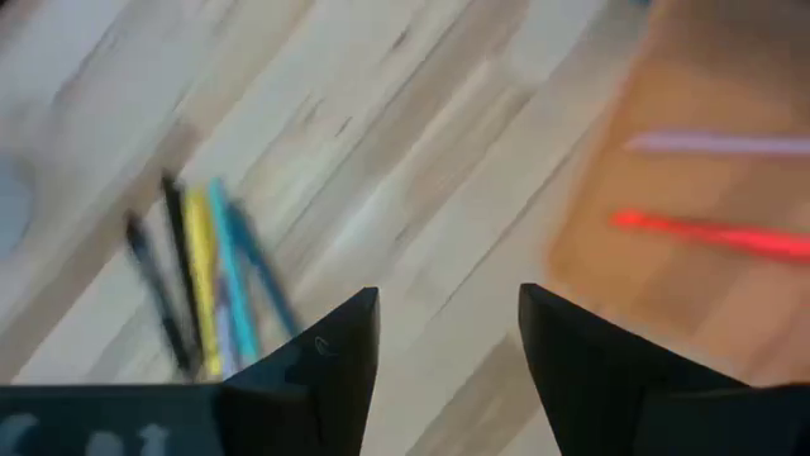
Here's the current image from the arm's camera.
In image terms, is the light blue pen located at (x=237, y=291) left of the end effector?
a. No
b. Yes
b
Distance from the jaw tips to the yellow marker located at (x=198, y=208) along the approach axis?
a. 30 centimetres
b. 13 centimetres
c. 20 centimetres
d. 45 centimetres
c
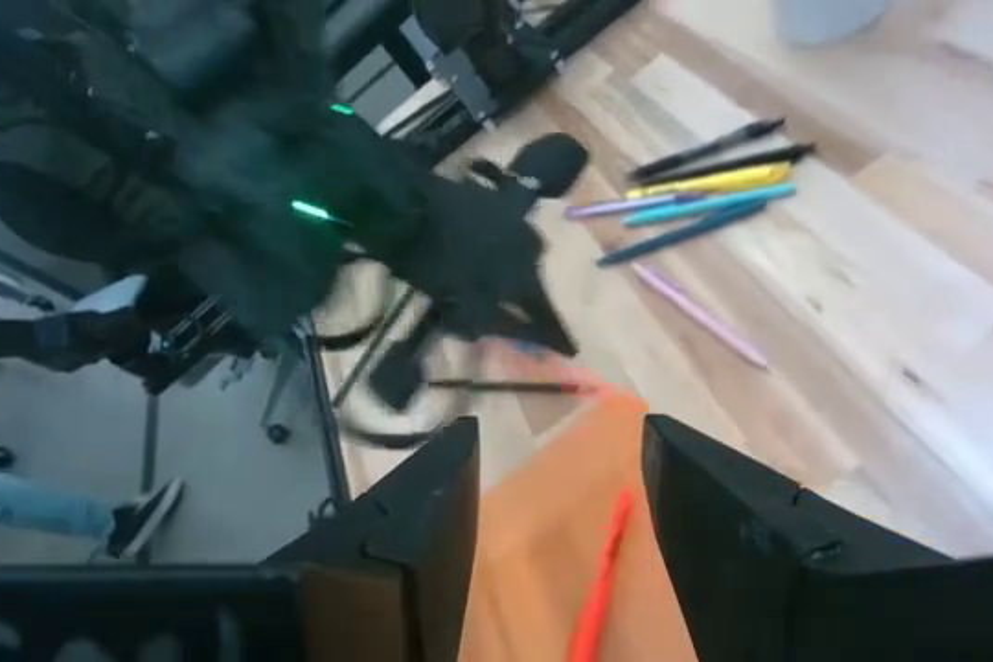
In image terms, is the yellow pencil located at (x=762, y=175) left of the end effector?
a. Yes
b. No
b
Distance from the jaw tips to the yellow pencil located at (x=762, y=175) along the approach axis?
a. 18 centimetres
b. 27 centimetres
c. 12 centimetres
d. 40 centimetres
d
